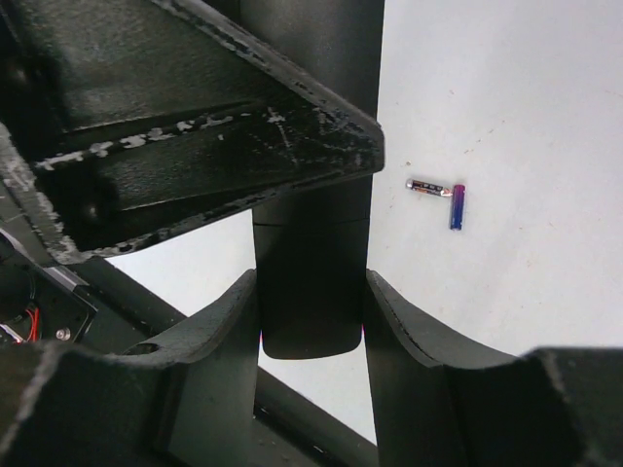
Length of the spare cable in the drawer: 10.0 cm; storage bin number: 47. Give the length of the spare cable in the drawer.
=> The spare cable in the drawer is 10.0 cm long.
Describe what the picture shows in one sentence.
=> A black gripper has a long, smooth black object between its fingers above a white surface on which two small batteries lie.
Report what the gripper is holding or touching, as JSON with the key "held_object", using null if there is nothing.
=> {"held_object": "long, smooth black object resembling a remote control"}
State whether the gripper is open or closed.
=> Partly closed, with a gap between the fingers
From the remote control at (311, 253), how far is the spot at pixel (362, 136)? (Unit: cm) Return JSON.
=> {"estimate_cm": 4.4}
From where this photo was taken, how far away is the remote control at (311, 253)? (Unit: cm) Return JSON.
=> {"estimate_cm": 12.5}
